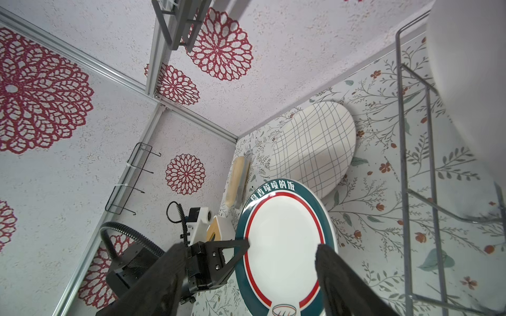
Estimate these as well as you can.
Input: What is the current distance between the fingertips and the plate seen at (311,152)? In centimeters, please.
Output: 37.9 centimeters
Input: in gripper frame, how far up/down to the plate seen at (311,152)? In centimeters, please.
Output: 10.2 centimeters down
